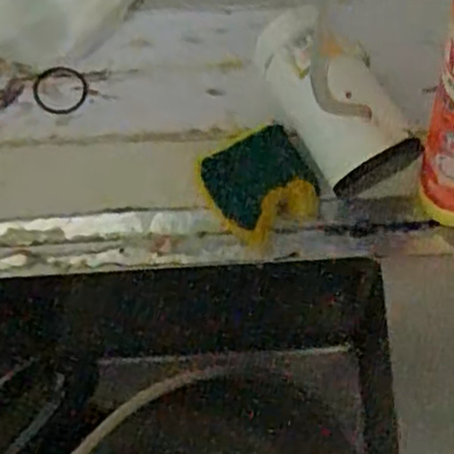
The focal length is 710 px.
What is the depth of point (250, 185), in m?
0.473
